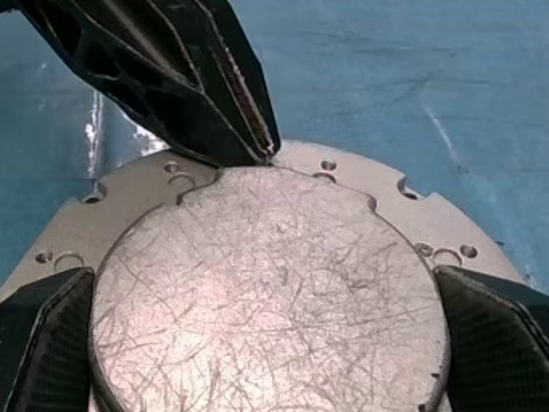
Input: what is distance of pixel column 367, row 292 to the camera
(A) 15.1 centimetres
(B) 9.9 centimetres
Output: (B)
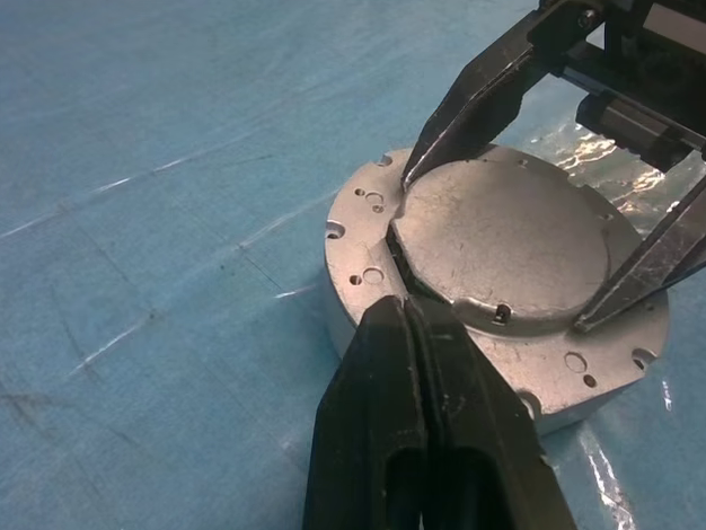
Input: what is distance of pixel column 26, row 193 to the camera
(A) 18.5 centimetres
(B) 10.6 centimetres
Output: (A)
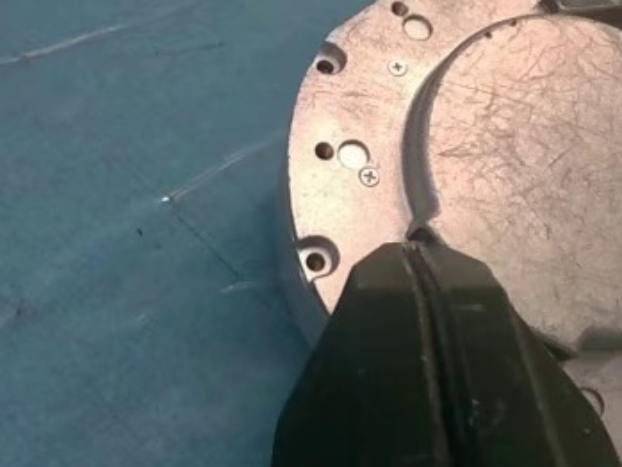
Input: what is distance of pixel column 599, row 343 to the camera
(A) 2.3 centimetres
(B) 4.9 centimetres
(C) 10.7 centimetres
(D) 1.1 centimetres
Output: (C)
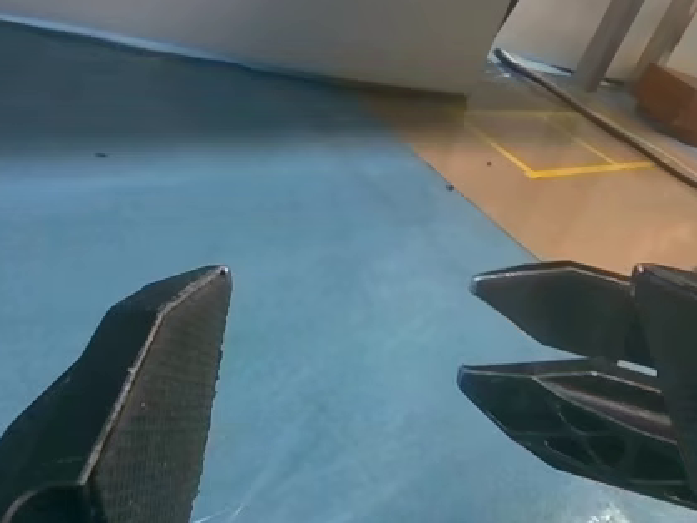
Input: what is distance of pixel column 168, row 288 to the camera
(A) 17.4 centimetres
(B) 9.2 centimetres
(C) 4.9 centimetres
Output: (B)
